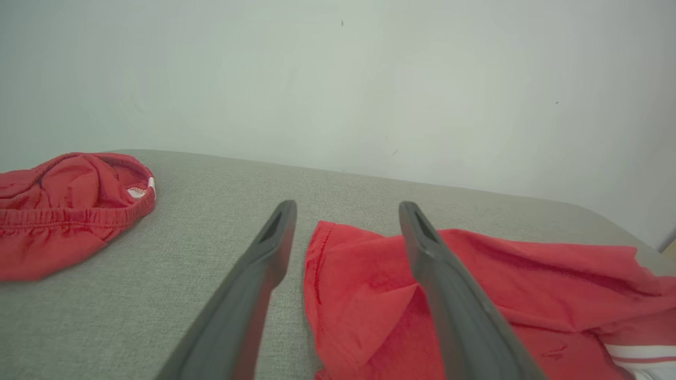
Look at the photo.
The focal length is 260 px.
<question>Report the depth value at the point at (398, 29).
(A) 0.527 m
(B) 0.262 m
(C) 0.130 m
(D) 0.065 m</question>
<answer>(A) 0.527 m</answer>
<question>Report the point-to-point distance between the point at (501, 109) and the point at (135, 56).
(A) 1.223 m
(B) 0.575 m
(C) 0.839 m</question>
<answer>(C) 0.839 m</answer>
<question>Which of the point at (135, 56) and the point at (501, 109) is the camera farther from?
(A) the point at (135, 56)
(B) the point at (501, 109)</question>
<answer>(B) the point at (501, 109)</answer>
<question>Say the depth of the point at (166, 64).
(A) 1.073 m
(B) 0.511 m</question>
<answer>(B) 0.511 m</answer>
